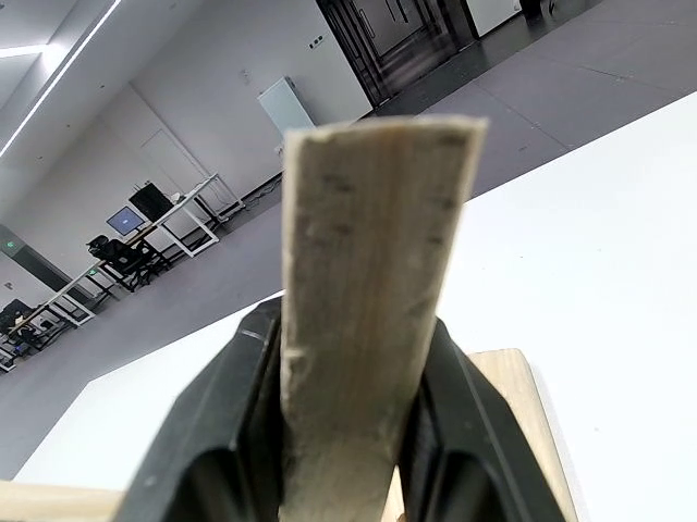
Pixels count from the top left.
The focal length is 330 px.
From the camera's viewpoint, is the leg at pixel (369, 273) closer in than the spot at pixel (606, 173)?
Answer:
yes
